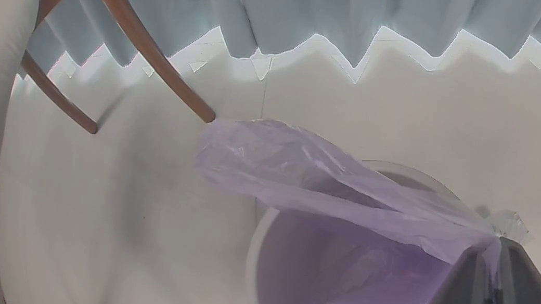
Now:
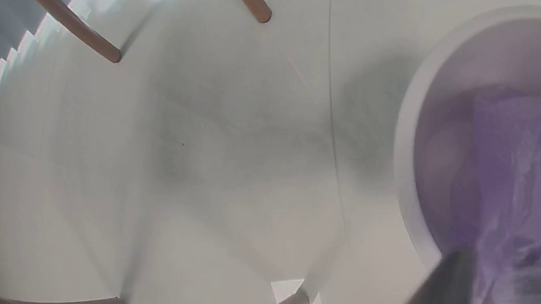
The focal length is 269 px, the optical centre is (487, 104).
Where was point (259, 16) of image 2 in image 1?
[204, 117]
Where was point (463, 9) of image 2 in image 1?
[375, 114]
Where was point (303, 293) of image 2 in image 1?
out of view
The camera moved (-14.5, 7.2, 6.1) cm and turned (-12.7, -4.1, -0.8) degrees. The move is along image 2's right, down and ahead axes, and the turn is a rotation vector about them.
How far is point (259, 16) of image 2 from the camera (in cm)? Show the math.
Same point in image 1: (204, 117)
Lens distortion: too large to triangulate
Depth by eye ≈ 32.9 cm
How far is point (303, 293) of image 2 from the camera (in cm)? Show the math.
Same point in image 1: out of view, so can't triangulate
Depth by eye ≈ 25.1 cm
